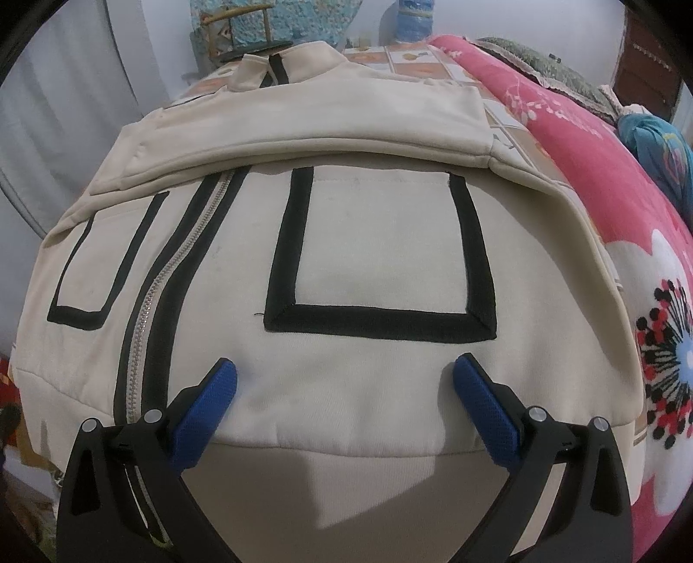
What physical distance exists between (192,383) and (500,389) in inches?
5.00

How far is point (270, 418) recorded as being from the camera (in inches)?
3.85

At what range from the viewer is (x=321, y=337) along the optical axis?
0.385ft

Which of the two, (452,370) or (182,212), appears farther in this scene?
(182,212)

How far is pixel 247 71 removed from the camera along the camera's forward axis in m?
0.266

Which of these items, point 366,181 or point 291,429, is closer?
point 291,429

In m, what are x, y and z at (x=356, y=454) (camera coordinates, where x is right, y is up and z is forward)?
(0.005, -0.066, 0.090)

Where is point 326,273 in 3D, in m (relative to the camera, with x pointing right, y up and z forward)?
(-0.009, 0.006, 0.134)

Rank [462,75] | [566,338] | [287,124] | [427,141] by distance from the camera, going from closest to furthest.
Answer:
1. [566,338]
2. [427,141]
3. [287,124]
4. [462,75]

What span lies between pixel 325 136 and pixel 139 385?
7.62 inches

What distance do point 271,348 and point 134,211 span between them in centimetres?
18.6

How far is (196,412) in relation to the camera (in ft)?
0.234

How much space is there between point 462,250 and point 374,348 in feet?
0.246

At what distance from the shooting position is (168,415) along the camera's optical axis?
6.4cm

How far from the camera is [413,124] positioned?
17.1 centimetres

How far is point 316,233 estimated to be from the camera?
0.148 metres

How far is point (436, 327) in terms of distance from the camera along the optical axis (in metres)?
0.118

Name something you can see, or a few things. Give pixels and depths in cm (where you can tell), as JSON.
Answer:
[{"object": "zipper", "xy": [150, 312], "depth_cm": 11.0}, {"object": "pink flowered blanket", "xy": [607, 182]}]
